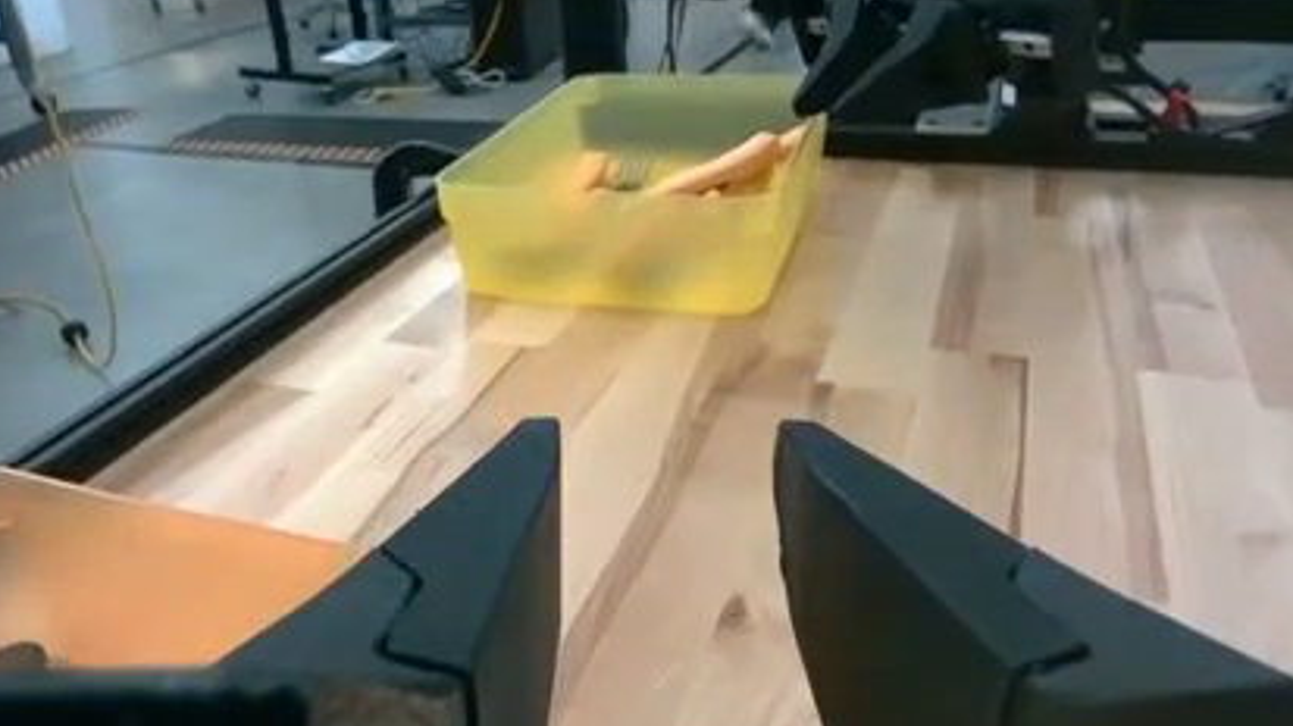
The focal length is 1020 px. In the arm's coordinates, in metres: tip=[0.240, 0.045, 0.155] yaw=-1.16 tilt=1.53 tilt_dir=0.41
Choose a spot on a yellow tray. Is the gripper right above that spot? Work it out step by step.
Yellow tray: at (558, 245)
Where the gripper would land: below the picture
Offset right in the picture ≈ -0.030 m
Offset up in the picture ≈ 0.405 m
Picture right, in the arm's axes = (cos(yaw), sin(yaw)) = (cos(-1.16), sin(-1.16)) = (0.399, -0.917)
Picture up, in the arm's axes = (-sin(yaw), cos(yaw)) = (0.917, 0.399)
Move = offset right × picture right + offset up × picture up = -0.030 × (0.399, -0.917) + 0.405 × (0.917, 0.399) = (0.359, 0.189) m
New position = tip + move = (0.240, 0.045) + (0.359, 0.189) = (0.599, 0.234) m
Length of the move = √(0.359² + 0.189²) = 0.406 m
Lined up (within 0.02 m)? 0.406 ≥ 0.02, so no
